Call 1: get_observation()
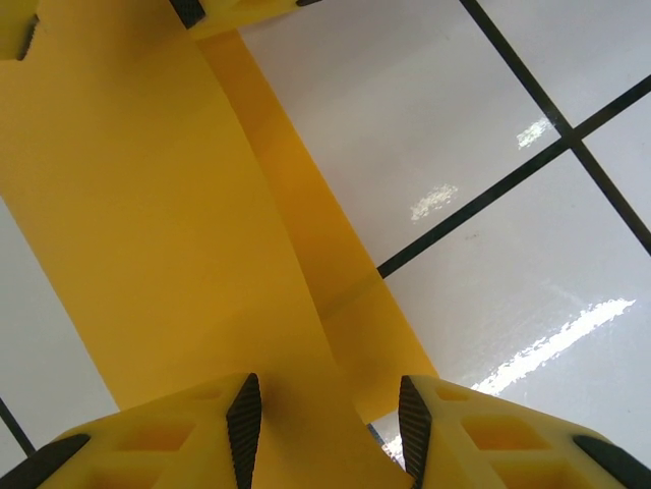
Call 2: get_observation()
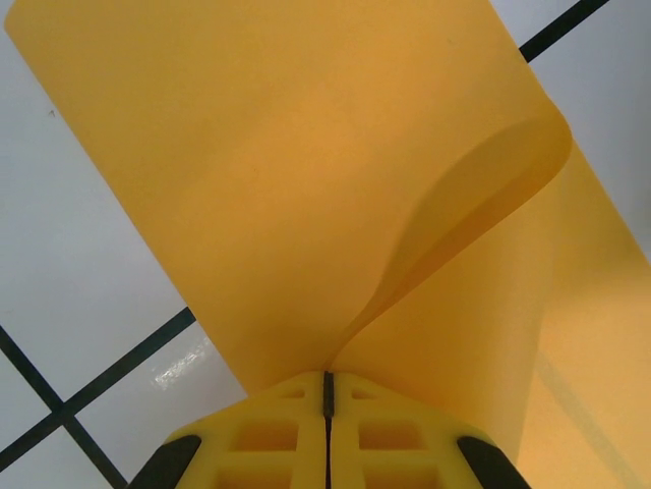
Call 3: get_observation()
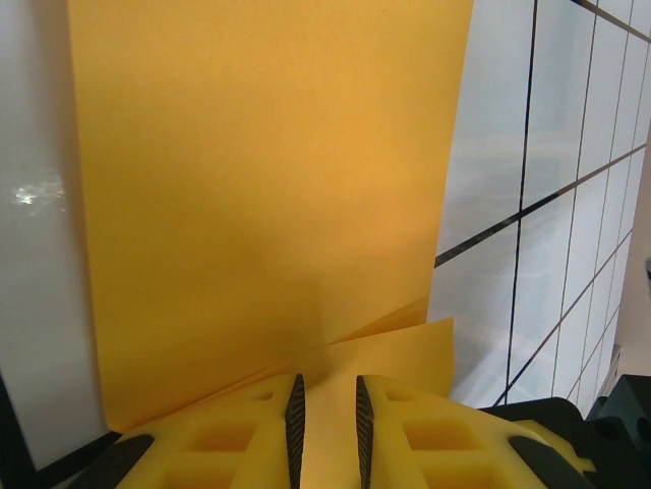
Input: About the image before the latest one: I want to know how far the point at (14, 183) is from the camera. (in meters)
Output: Roughly 0.095 metres.
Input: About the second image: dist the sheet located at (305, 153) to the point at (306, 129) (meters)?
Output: Roughly 0.006 metres.
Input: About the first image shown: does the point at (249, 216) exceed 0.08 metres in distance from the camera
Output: Yep.
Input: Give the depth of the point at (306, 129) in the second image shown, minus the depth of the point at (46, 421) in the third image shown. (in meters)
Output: 0.031 metres.
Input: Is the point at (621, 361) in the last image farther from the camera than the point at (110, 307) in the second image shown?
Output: Yep.
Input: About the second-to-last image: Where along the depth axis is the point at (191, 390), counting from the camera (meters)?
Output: Roughly 0.097 metres.
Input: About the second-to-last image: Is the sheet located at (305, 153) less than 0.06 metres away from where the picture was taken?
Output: Nope.
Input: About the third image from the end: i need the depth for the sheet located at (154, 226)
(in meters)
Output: Roughly 0.128 metres.
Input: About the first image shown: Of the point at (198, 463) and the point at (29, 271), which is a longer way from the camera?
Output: The point at (29, 271).
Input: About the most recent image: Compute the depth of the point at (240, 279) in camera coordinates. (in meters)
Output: Roughly 0.080 metres.
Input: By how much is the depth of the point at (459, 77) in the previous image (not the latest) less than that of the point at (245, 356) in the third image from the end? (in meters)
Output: 0.032 metres.
